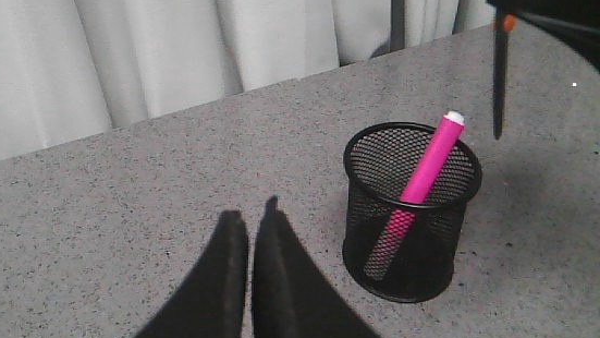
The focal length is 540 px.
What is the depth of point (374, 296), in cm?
38.7
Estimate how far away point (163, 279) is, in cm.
40.7
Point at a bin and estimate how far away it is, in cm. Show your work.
Location: (381, 231)
Edges: (411, 300), (413, 123)
Apparent size = √((413 − 411)² + (300 − 123)²) = 177 px
Actual size ≈ 12.4 cm
Depth = focal length × actual size / apparent size = 540 × 12.4 / 177 = 37.8 cm
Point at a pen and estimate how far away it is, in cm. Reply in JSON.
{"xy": [426, 167], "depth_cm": 36.6}
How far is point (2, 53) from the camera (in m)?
0.487
